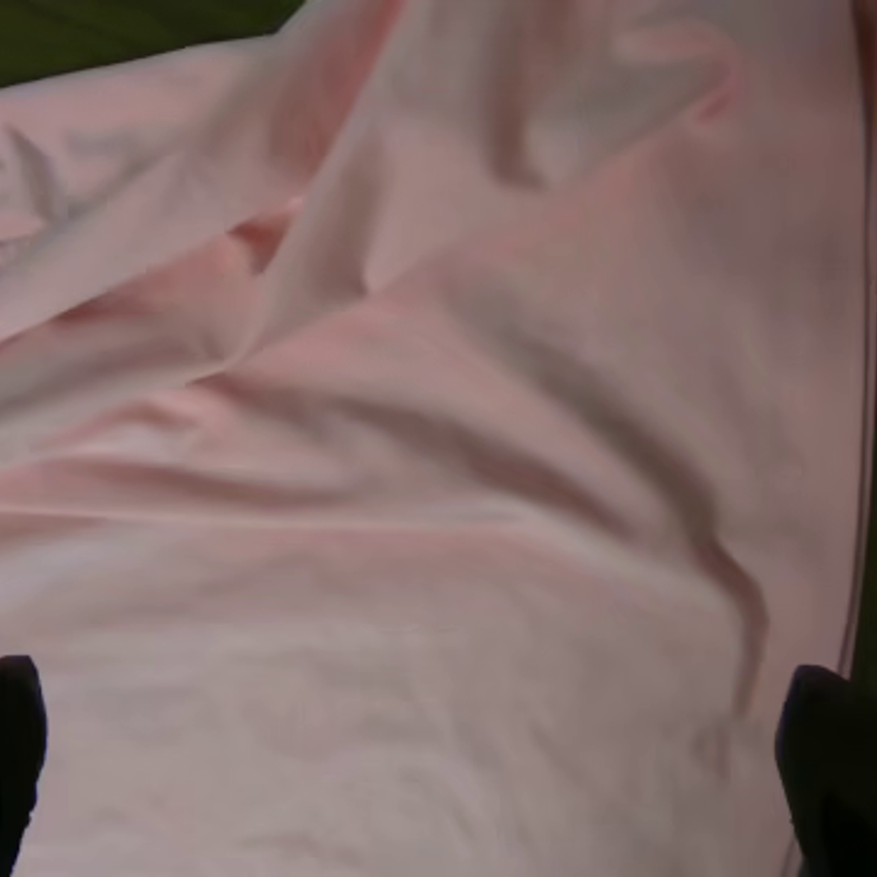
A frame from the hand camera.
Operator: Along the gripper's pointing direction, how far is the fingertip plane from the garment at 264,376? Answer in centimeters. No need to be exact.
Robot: 16cm
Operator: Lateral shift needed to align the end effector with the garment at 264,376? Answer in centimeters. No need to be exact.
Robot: 5cm left
